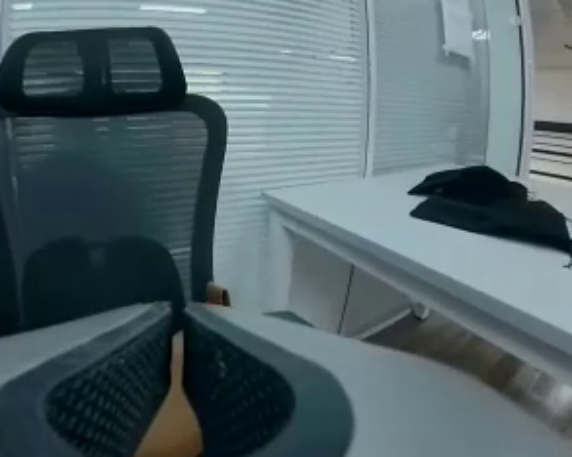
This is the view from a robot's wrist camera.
Query: distance camera the spot at pixel <303, 104>
Answer in metres. Just the number.
Result: 0.839
Query: What is the depth value of the spot at pixel <151, 53>? Answer in metres. Just the number.
Result: 0.439
Query: The spot at pixel <266, 305> and the spot at pixel <172, 256>: distance? Answer in metres. Just the number.
Result: 0.498
Query: Okay, the spot at pixel <266, 305> versus the spot at pixel <344, 274>: which one's closer to the camera?
Result: spot at pixel <266, 305>
Query: The spot at pixel <71, 198> further away than the spot at pixel <369, 28>? (yes/no)
Result: No.
Query: distance from the spot at pixel <303, 104> to the spot at pixel <151, 53>? Answer in metres. Just the number.
Result: 0.500
